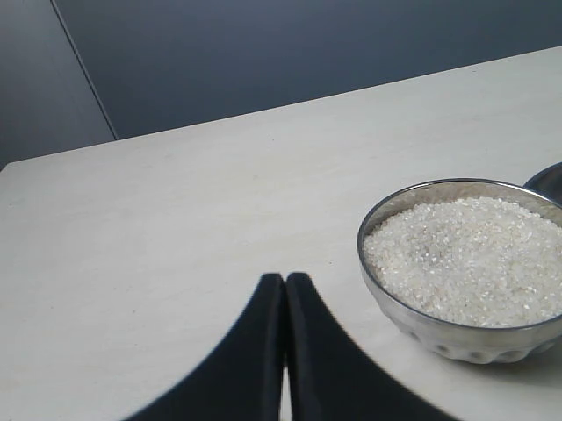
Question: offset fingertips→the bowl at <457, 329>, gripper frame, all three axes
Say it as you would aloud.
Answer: right: nine centimetres; down: seven centimetres; forward: eight centimetres

